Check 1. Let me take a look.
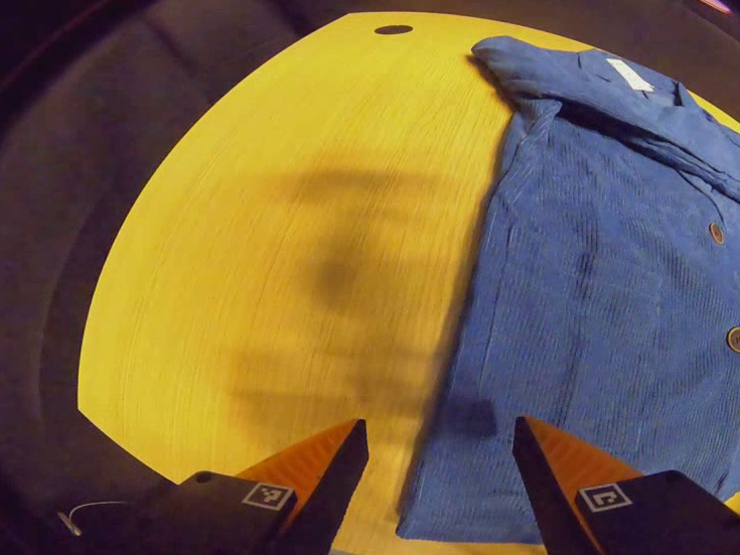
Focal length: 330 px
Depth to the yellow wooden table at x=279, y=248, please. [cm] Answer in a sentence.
The depth is 20.4 centimetres.
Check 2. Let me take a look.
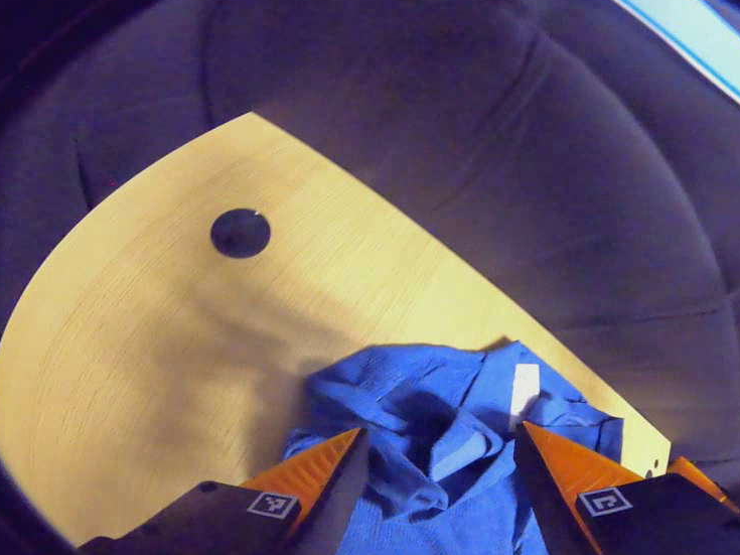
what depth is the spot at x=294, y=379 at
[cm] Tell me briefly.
Estimated at 27.6 centimetres.
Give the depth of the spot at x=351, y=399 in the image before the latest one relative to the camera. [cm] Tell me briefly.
Close to 16.3 centimetres.
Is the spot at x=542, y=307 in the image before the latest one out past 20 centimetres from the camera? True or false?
false
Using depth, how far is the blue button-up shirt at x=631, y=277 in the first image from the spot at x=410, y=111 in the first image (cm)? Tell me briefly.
21.9 centimetres
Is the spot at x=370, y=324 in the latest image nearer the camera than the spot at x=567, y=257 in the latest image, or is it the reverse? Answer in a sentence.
That would be the spot at x=567, y=257 in the latest image.
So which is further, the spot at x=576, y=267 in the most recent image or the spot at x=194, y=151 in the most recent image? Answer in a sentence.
The more distant is the spot at x=194, y=151 in the most recent image.
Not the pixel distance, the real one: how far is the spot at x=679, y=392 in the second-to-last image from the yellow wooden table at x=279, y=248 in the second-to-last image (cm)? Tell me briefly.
Somewhere around 27.7 centimetres.
